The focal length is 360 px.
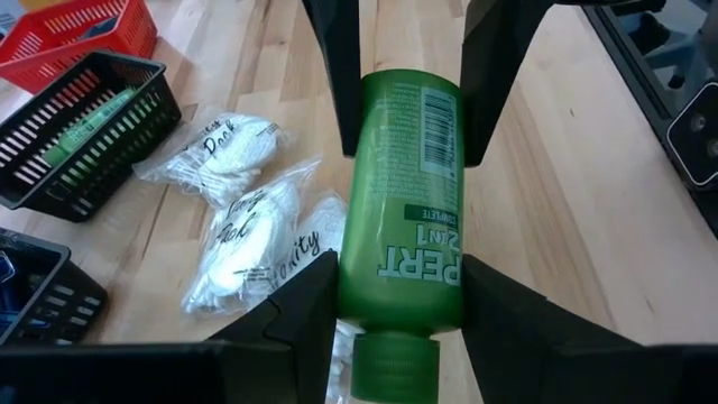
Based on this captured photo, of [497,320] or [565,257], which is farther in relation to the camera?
[565,257]

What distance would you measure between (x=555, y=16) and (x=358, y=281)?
34.0 cm

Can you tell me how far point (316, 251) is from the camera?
0.673 feet

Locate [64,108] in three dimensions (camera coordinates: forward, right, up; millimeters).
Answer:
(334, -277, 90)

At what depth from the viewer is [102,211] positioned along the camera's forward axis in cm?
30.2

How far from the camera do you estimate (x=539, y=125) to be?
258mm

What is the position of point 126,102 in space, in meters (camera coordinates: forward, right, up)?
(0.284, -0.186, 0.081)

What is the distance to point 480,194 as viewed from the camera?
23.7cm

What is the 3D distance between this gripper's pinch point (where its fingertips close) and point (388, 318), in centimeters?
2.5

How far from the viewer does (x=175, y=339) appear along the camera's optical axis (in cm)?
22.6

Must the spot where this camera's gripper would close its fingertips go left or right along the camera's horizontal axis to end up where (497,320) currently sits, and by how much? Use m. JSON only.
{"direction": "right", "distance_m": 0.018}

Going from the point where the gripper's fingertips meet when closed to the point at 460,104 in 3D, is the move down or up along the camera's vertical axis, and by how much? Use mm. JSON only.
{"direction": "up", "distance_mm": 51}

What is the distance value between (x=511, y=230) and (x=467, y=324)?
14.4 cm

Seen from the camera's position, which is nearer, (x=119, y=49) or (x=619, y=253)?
(x=619, y=253)

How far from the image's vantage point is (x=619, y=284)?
7.51 inches

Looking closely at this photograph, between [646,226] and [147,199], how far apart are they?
35.3 cm

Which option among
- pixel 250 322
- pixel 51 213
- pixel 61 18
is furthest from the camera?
pixel 61 18

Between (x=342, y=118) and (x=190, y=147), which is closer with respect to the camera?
(x=342, y=118)

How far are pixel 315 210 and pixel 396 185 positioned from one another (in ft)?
0.447

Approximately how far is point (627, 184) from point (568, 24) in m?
0.169

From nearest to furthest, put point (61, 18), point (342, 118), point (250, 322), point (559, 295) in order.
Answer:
point (250, 322) → point (342, 118) → point (559, 295) → point (61, 18)

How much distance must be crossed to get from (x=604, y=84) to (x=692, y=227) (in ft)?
0.399

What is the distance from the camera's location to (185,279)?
24.9 cm

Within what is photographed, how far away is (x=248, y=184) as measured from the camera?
26.6cm

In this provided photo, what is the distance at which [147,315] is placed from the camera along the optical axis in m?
0.239

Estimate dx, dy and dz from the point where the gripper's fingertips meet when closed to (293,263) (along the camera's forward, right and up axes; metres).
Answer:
(0.098, -0.049, -0.014)

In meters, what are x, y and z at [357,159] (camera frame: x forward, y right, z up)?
(0.109, -0.001, 0.014)
